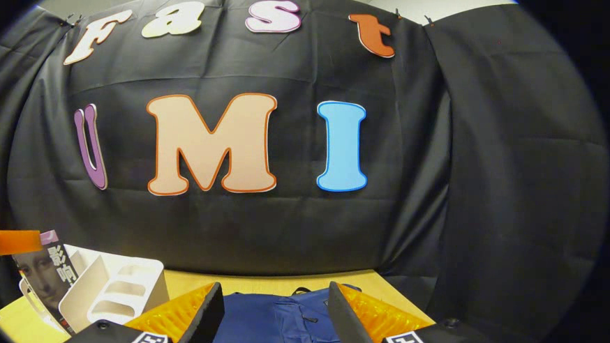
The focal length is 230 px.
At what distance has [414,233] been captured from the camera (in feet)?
2.41

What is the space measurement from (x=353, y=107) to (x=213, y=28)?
1.808 feet

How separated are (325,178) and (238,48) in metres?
0.54

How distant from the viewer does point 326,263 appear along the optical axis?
2.230 ft

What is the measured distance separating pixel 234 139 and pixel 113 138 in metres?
0.39

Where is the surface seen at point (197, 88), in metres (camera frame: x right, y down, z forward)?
(-0.297, -0.280, 0.547)

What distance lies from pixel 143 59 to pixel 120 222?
0.61 meters

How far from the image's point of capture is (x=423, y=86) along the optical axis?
73.1 centimetres

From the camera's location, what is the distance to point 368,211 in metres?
0.70

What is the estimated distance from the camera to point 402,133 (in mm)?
717

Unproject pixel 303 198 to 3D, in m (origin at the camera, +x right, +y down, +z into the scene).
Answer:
(-0.004, 0.089, 0.645)

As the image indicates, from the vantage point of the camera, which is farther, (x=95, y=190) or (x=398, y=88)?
(x=398, y=88)

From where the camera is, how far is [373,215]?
0.70m

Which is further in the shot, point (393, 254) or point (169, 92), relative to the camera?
point (393, 254)

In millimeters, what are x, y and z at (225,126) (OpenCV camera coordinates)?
(-211, -142, 566)

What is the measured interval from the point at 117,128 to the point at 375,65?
0.88 metres

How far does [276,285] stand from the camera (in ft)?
1.93

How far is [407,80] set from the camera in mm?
725

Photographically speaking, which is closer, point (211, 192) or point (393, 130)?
point (211, 192)

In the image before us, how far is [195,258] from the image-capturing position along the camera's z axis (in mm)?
575

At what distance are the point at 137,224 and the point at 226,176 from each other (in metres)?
0.34
